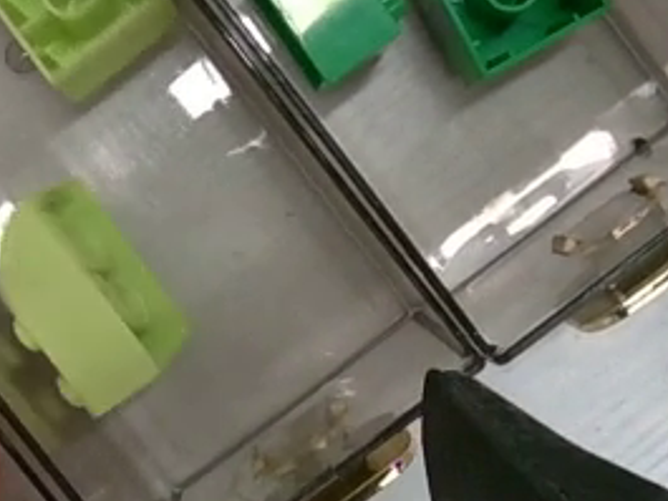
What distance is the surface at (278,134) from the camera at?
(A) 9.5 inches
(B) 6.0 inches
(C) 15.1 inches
A

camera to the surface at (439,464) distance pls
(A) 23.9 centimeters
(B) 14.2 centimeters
B

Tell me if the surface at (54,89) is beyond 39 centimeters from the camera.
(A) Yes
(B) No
B

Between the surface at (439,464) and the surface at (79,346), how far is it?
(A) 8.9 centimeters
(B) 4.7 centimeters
A

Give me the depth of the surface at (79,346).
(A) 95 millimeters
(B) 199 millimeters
B

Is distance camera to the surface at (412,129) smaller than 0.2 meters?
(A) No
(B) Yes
A

